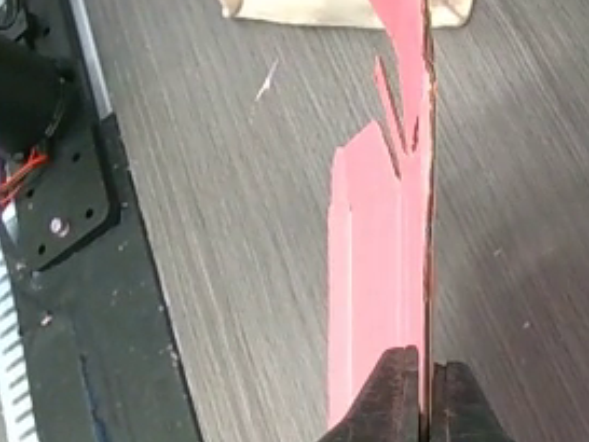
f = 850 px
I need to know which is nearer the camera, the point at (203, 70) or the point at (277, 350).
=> The point at (277, 350)
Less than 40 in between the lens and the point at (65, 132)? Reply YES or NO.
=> YES
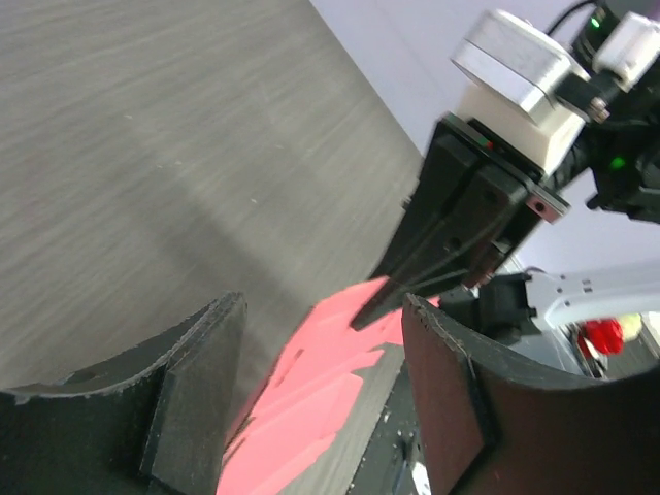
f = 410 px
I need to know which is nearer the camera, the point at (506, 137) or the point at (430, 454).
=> The point at (430, 454)
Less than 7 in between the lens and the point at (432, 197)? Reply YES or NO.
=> NO
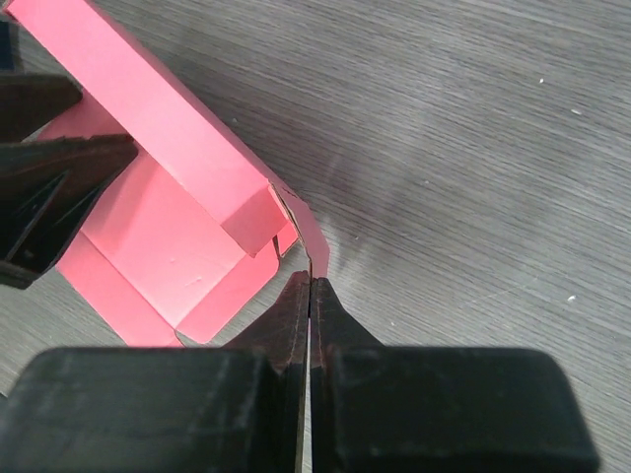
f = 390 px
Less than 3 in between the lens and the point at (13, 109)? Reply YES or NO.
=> NO
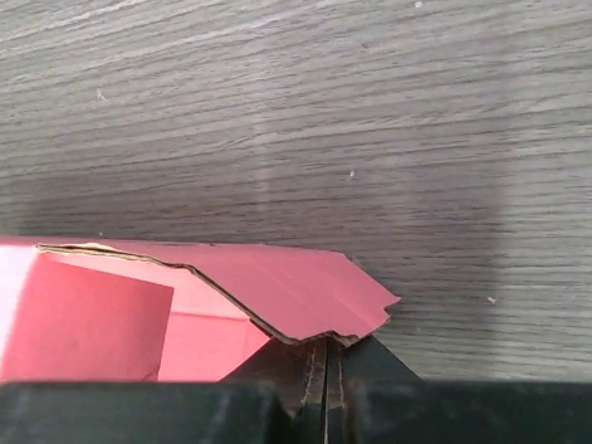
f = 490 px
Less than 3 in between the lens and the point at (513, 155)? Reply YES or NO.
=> NO
